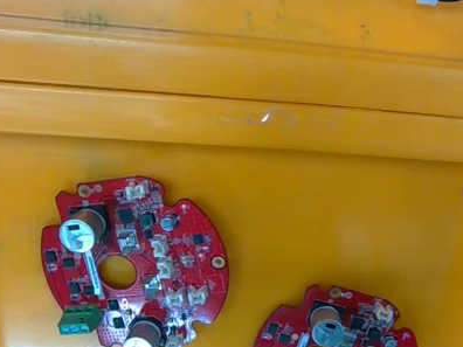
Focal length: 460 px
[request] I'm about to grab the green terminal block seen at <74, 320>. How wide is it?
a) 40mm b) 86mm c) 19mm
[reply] c
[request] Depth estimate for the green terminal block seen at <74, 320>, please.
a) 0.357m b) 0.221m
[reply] b
